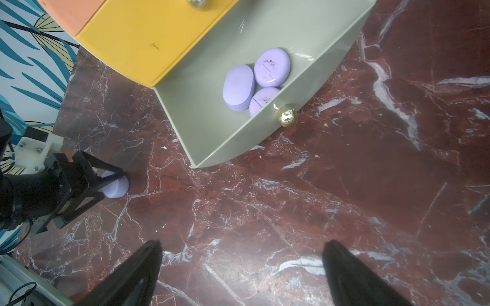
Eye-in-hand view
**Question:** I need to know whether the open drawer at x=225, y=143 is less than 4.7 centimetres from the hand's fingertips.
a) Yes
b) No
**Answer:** b)

